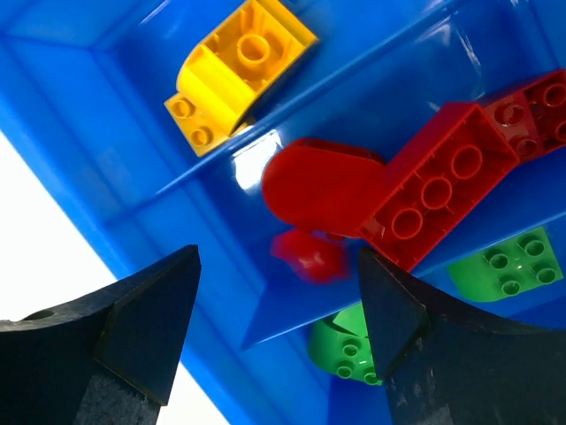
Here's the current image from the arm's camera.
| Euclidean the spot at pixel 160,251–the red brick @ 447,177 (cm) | 12.2 |
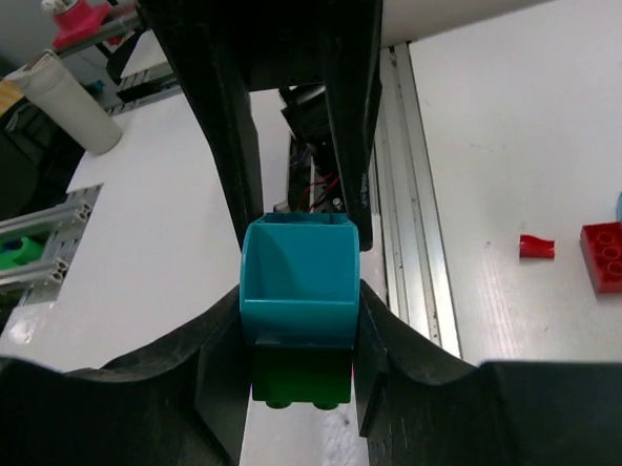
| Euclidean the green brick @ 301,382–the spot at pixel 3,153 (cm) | 220.0 |
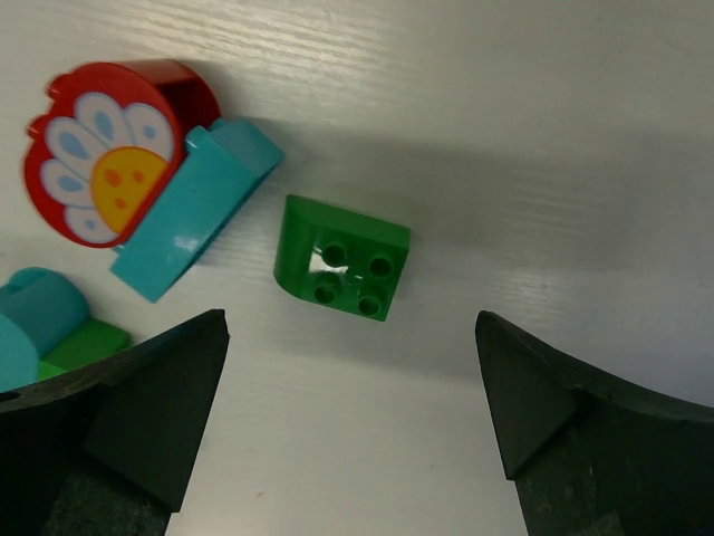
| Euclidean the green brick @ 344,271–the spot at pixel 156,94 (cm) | 7.7 |
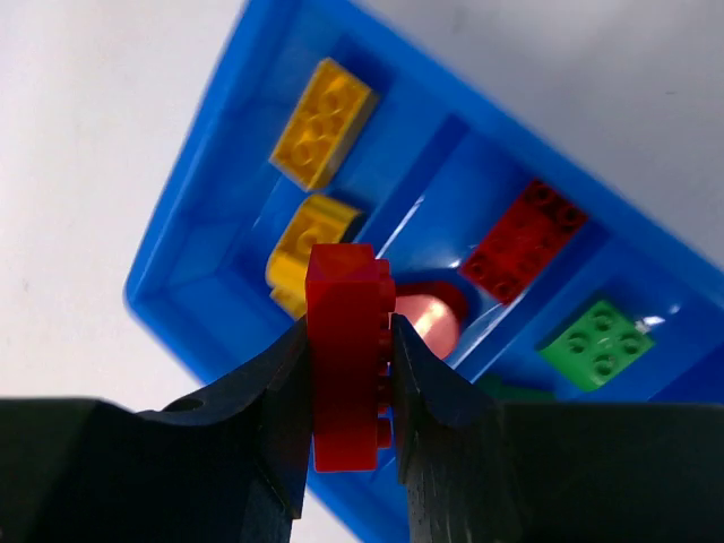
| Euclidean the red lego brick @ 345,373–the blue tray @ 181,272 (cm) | 18.0 |
